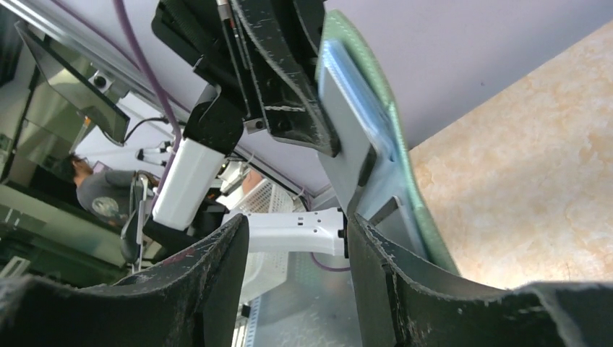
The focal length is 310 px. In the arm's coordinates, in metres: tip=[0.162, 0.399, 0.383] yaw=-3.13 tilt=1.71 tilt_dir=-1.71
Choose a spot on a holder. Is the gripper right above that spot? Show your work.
Holder: at (365, 123)
Spot straight below the gripper: below the picture
Gap right in the picture ≈ 0.051 m
Gap up in the picture ≈ 0.011 m
Picture right, in the arm's axes = (cos(yaw), sin(yaw)) = (cos(-3.13), sin(-3.13)) = (-1.000, -0.012)
Picture up, in the arm's axes = (-sin(yaw), cos(yaw)) = (0.012, -1.000)
Move = gap right × picture right + gap up × picture up = 0.051 × (-1.000, -0.012) + 0.011 × (0.012, -1.000) = (-0.051, -0.012) m
New position = tip + move = (0.162, 0.399) + (-0.051, -0.012) = (0.111, 0.387) m
Length of the move = √((-0.051)² + (-0.012)²) = 0.052 m
Lined up (within 0.02 m)? 0.052 ≥ 0.02, so no
